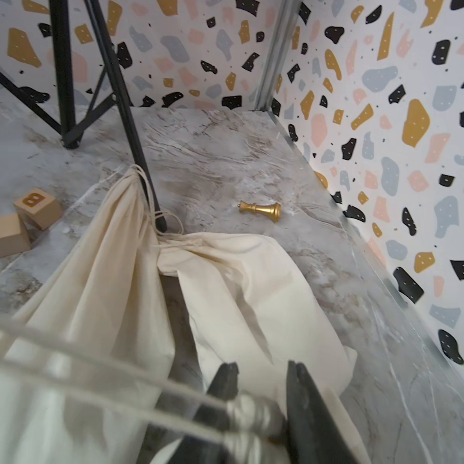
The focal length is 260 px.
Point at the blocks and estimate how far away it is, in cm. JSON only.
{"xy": [6, 234], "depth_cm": 27.3}
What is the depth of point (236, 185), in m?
0.462
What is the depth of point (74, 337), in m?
0.172
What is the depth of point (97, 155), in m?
0.409
